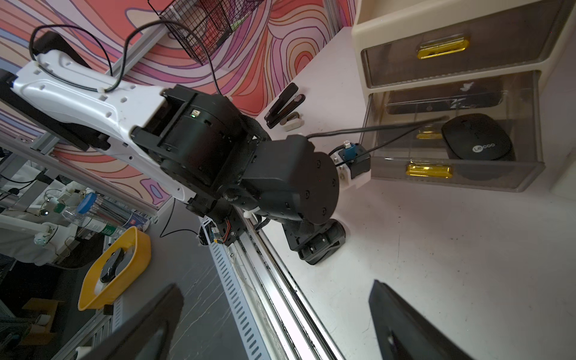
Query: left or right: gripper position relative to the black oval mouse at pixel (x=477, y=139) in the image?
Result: left
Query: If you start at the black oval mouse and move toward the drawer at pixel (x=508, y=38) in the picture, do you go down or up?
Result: up
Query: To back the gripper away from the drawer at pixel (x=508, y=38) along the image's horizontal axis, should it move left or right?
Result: left
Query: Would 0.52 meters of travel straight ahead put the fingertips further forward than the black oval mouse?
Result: yes
